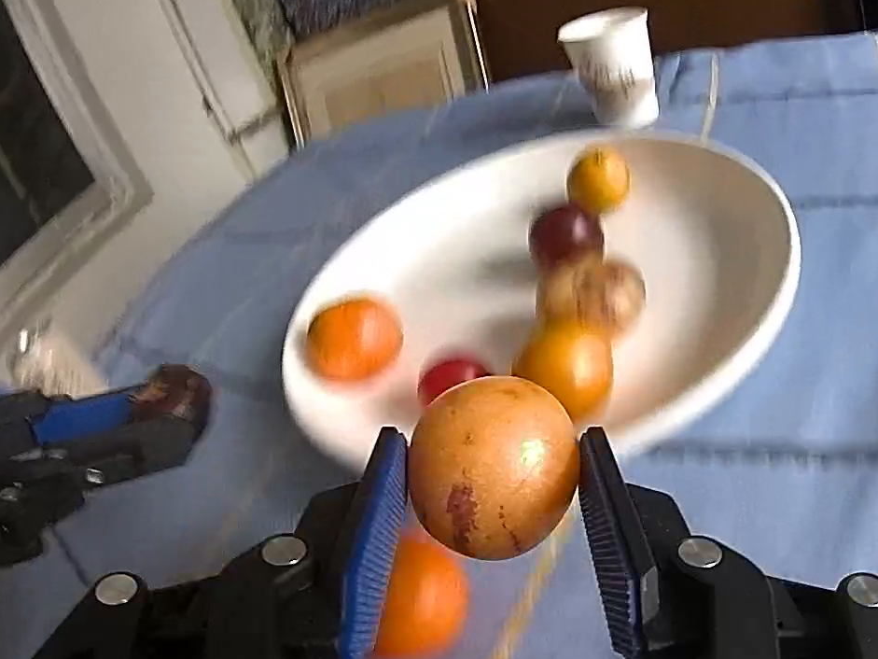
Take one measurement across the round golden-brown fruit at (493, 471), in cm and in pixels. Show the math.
Real span: about 3.9 cm
Edges: (493, 376), (493, 559)
Span in pixels = 559 - 376 = 183 px
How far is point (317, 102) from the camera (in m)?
1.508
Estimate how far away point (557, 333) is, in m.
0.208
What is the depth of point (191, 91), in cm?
134.8
